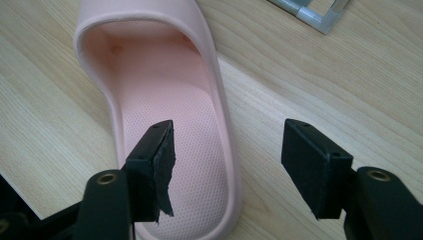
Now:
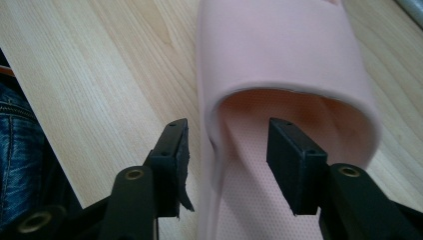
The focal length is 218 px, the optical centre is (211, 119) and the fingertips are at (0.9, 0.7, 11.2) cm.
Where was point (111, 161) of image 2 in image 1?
[41, 148]
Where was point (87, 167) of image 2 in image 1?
[19, 159]
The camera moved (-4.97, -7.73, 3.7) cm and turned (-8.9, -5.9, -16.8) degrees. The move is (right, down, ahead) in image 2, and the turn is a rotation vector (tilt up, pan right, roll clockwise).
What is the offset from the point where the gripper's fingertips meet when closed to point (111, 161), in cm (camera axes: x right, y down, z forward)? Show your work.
In image 1: (41, 148)
Lens distortion: small
Without the rotation = (41, 148) rotated by (8.9, 5.9, 16.8) degrees = (77, 70)
Disparity in y = 70 − 161 = -91 px
Pixels from centre = 70 − 119 = -49 px
Depth = (focal length × move down − pixels from centre × move ahead) ÷ disparity = (218 × (-7.73) − (-49) × 3.7) ÷ (-91) = (-1685.14 − (-181.3)) ÷ (-91) = -1503.84 ÷ (-91) = 16.5 cm
Right of the camera = (x − centre x) × depth ÷ focal length = (111 − 211) × 16.5 ÷ 218 = -7.6 cm
Down from the camera = (y − centre y) × depth ÷ focal length = (161 − 119) × 16.5 ÷ 218 = 3.2 cm
Offset = (right, down, depth) − fingertips = (-7.6, 3.2, 16.5) − (0.9, 0.7, 11.2) = (-8.5, 2.5, 5.3) cm
Would the fingertips close on that exact spot? no
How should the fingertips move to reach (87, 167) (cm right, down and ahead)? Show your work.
In image 1: (19, 159)
Lens distortion: small
Without the rotation = (19, 159) rotated by (8.9, 5.9, 16.8) degrees = (57, 74)
Disparity in y = 74 − 167 = -93 px
Pixels from centre = 74 − 119 = -45 px
Depth = (focal length × move down − pixels from centre × move ahead) ÷ disparity = (218 × (-7.73) − (-45) × 3.7) ÷ (-93) = (-1685.14 − (-166.5)) ÷ (-93) = -1518.64 ÷ (-93) = 16.3 cm
Right of the camera = (x − centre x) × depth ÷ focal length = (87 − 211) × 16.3 ÷ 218 = -9.3 cm
Down from the camera = (y − centre y) × depth ÷ focal length = (167 − 119) × 16.3 ÷ 218 = 3.6 cm
Offset = (right, down, depth) − fingertips = (-9.3, 3.6, 16.3) − (0.9, 0.7, 11.2) = (-10.2, 2.9, 5.1) cm
Would the fingertips close on that exact spot? no
